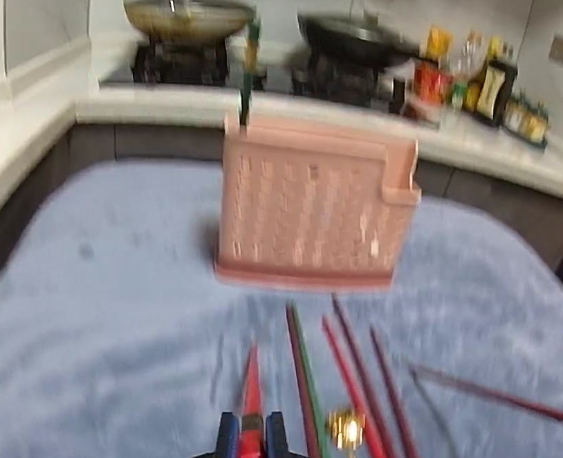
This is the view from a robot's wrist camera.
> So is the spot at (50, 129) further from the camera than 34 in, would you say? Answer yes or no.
no
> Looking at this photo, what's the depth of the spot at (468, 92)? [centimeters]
121.1 cm
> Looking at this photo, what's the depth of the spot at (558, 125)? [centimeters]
113.3 cm
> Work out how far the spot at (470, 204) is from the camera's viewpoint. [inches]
37.7 in
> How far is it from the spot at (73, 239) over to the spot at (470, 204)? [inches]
34.1 in
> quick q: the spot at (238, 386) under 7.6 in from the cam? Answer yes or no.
no
